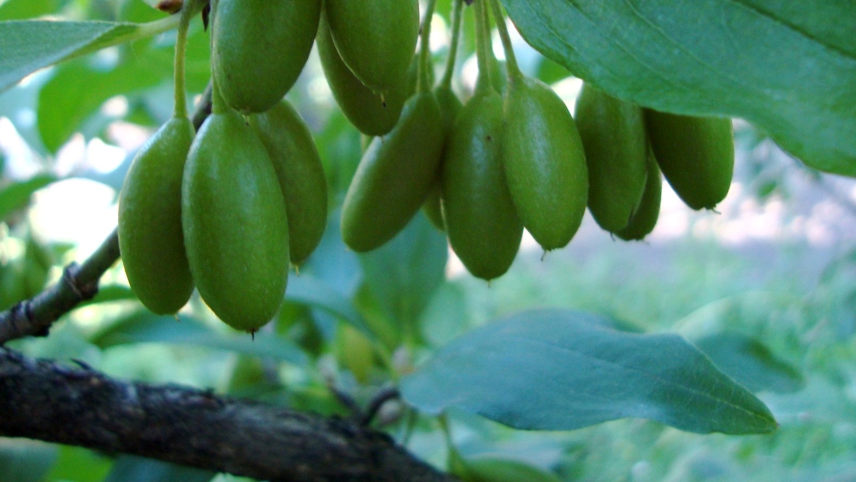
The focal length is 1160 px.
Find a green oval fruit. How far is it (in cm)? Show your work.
Position in the image: (235, 222)
Edge pixels: (220, 113), (251, 331)
Size in pixels = sqrt((251 - 220)^2 + (331 - 113)^2) = 220 px
Real size: about 1.7 cm
Distance from the camera = focal length * real size / size in pixels = 1160 * 1.7 / 220 = 9.0 cm
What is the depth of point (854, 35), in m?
0.080
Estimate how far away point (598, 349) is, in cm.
11.5
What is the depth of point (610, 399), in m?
0.108
